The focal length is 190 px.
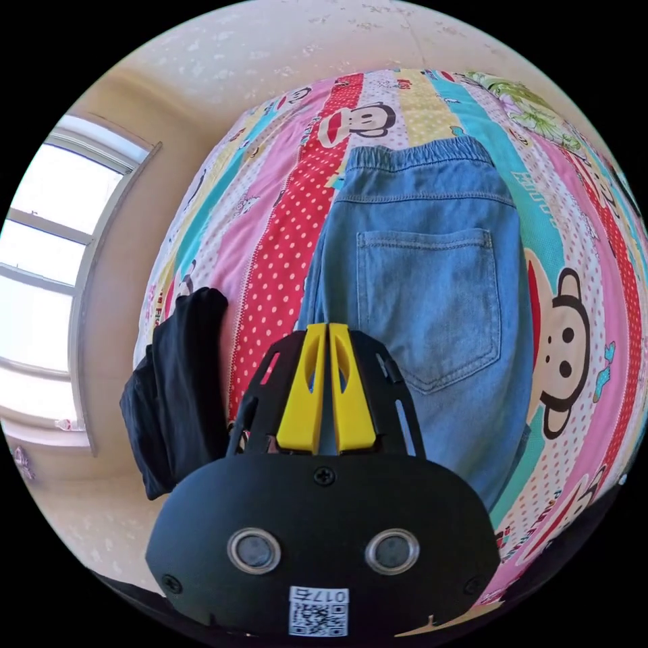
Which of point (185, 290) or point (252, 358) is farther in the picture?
point (185, 290)

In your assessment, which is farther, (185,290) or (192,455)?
(185,290)

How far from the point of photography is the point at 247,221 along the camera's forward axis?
1.103 ft

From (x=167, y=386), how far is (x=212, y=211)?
0.472 metres

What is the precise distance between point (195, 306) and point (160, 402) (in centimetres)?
30.3

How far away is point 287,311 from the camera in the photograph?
26.1 cm

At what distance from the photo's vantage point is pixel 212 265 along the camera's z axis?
1.160ft

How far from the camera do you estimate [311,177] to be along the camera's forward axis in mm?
285

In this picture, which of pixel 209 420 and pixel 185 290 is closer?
pixel 209 420

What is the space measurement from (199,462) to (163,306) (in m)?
0.440

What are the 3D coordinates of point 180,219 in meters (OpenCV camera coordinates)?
(-0.551, -0.425, 0.519)

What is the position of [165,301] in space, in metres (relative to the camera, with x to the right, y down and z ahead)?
(-0.465, -0.088, 0.432)

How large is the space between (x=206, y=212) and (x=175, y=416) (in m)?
0.546

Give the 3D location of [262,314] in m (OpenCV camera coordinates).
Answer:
(-0.095, -0.027, 0.279)

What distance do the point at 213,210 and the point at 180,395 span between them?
0.480m

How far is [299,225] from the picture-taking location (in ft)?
0.905

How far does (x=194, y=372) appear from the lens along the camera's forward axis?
269 millimetres

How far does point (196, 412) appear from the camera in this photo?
26.2 cm

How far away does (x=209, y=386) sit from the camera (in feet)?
0.921

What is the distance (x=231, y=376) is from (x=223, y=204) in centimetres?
44.1

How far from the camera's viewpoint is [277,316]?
0.268m
